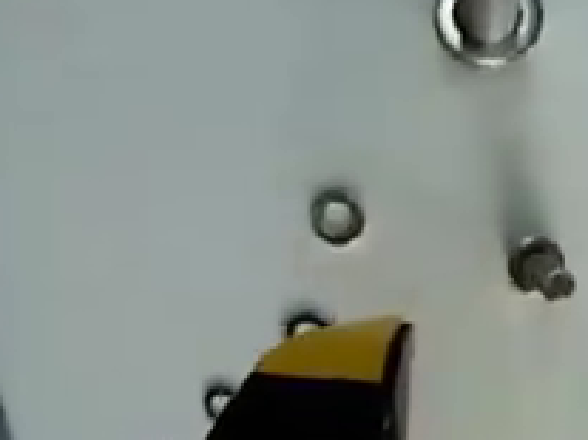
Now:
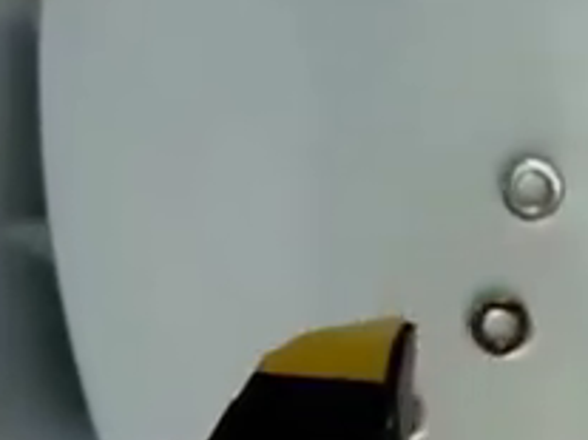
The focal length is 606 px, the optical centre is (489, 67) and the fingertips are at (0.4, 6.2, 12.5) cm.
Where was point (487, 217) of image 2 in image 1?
[294, 241]
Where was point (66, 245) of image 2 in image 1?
out of view
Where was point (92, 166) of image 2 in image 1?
[2, 188]
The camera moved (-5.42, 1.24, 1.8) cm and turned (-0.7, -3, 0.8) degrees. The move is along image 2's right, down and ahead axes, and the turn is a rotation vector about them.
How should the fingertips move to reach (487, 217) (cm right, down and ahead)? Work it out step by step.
In image 1: (294, 241)
Lens distortion: too large to triangulate
Depth by eye ≈ 18.4 cm
Right of the camera = (x − centre x) × depth / focal length = (487 − 489) × 18.4 / 606 = -0.1 cm
Down from the camera = (y − centre y) × depth / focal length = (217 − 67) × 18.4 / 606 = 4.6 cm
From the fingertips = (right, down, depth) − fingertips = (-0.1, 4.6, 18.4) − (0.4, 6.2, 12.5) = (-0.5, -1.6, 5.9) cm
Would the fingertips close on that exact spot? no
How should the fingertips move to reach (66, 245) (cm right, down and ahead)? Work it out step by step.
In image 1: out of view, so can't triangulate
Depth by eye ≈ 18.4 cm
Right of the camera ≈ -16.3 cm
Down from the camera ≈ 6.9 cm
From the fingertips = (right, down, depth) − fingertips = (-16.3, 6.9, 18.4) − (0.4, 6.2, 12.5) = (-16.7, 0.7, 5.9) cm
Would the fingertips close on that exact spot? no
